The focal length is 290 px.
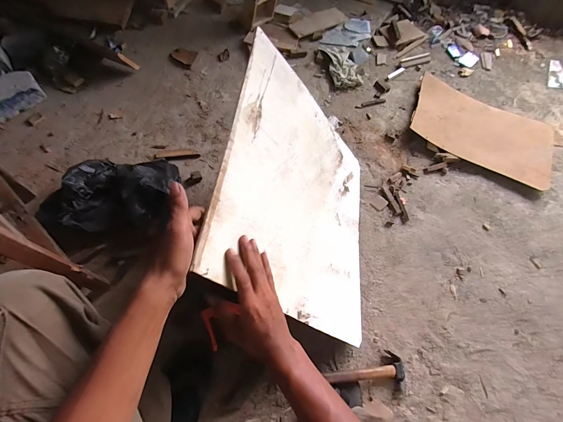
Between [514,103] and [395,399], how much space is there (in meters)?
1.284

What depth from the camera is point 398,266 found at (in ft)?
2.875

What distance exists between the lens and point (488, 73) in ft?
4.398

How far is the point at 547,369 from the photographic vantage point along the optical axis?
2.535 feet

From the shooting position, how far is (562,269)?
2.998 feet

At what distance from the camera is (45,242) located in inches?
24.09

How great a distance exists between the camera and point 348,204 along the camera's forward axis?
2.852ft

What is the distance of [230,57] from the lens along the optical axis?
1.184m

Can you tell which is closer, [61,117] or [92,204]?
[92,204]

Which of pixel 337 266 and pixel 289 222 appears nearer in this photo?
pixel 289 222

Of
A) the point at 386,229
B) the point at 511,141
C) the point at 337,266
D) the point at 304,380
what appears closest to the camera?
the point at 304,380

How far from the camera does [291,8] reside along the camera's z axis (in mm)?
1395

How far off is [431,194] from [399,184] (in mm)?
113

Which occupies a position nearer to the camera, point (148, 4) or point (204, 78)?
point (204, 78)

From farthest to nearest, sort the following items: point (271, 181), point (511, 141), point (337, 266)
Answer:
point (511, 141) → point (337, 266) → point (271, 181)

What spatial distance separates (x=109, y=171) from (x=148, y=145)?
156 millimetres

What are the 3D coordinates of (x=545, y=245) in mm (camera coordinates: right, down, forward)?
(857, 111, 949)

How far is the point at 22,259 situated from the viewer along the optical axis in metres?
0.475

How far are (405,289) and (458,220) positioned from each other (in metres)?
0.324

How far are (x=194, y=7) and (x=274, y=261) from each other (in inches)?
53.42

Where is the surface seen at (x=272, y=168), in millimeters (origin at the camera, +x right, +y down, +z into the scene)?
(-18, -84, 576)

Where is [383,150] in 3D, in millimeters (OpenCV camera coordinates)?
(375, -225, 1080)

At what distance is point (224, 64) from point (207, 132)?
0.346m
